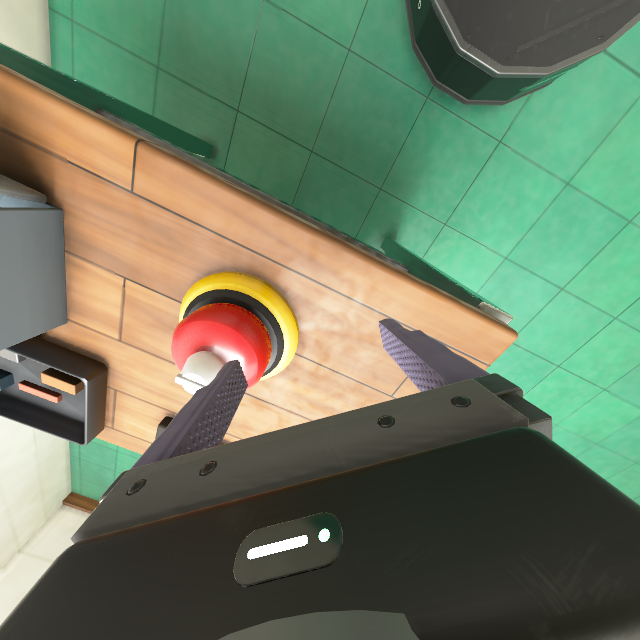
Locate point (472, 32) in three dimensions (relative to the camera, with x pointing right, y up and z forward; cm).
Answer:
(36.1, 68.1, 55.7)

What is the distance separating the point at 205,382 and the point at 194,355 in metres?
0.029

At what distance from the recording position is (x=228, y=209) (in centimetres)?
24.0

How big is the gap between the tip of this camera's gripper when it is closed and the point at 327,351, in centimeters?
12.0

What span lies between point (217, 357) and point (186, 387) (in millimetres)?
35

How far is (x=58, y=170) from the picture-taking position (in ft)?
0.785

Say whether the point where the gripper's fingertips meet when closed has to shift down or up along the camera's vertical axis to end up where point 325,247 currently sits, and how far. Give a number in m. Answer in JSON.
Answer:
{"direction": "up", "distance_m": 0.102}

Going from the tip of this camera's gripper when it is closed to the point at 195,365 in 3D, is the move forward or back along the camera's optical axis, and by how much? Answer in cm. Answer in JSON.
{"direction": "forward", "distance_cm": 2.1}

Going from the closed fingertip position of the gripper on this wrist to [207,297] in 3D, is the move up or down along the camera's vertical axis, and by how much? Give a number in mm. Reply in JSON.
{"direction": "up", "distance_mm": 51}

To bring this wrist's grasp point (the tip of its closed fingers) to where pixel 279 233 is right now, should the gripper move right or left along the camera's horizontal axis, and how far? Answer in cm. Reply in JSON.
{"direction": "left", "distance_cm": 3.6}

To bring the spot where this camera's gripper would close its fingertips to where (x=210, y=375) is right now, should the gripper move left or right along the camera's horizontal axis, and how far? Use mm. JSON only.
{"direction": "left", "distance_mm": 90}

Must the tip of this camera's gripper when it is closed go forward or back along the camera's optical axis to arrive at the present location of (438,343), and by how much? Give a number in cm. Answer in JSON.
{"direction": "back", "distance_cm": 6.4}

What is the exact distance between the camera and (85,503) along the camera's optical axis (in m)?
2.170

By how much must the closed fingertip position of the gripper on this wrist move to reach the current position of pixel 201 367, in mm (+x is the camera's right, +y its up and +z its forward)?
(-97, -15, 21)

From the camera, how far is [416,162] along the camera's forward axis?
879mm

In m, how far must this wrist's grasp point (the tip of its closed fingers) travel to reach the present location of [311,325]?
0.106

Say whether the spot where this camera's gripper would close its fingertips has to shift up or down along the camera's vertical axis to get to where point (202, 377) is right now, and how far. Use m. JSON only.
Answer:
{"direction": "down", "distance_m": 0.023}

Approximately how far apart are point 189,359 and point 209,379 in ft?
0.092

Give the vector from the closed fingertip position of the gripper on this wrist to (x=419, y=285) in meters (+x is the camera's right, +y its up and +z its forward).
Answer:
(0.115, 0.064, 0.073)

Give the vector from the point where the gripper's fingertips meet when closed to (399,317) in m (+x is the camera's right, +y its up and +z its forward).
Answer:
(0.098, 0.029, 0.089)
